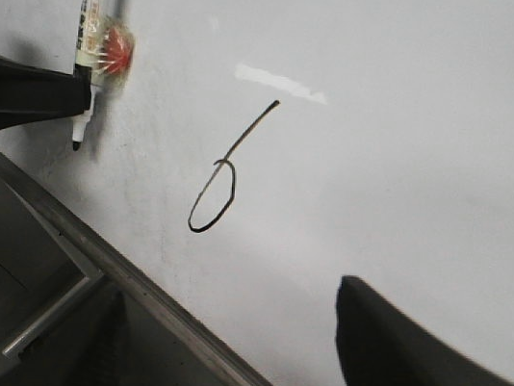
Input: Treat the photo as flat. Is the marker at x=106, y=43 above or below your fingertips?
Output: Above.
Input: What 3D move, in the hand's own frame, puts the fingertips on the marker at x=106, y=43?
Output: Left: 7.7 cm; up: 5.1 cm; forward: 21.6 cm.
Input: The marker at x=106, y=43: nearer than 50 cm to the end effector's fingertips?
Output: Yes.
